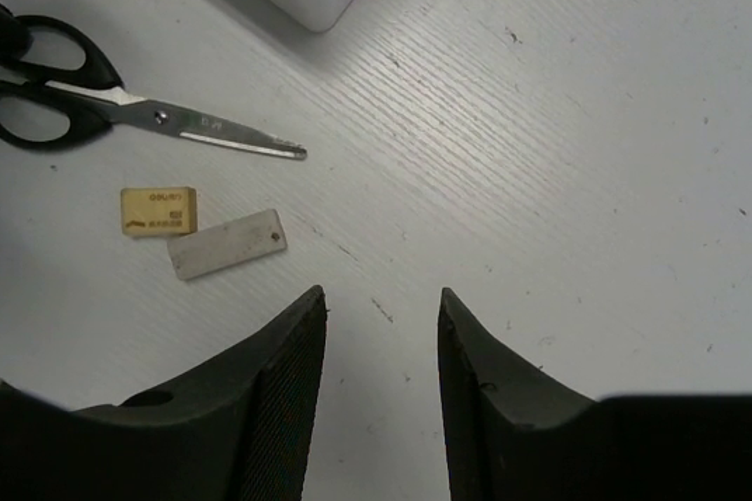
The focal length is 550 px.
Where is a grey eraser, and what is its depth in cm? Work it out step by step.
Location: (253, 237)
Endpoints: (171, 262), (281, 227)
Apparent size = √((281 - 171)² + (262 - 227)²) = 115 px
Actual size ≈ 5.5 cm
Depth = focal length · actual size / apparent size = 550 · 5.5 / 115 = 26.3 cm
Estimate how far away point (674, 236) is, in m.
0.28
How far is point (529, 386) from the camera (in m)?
0.08
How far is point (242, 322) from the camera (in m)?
0.28
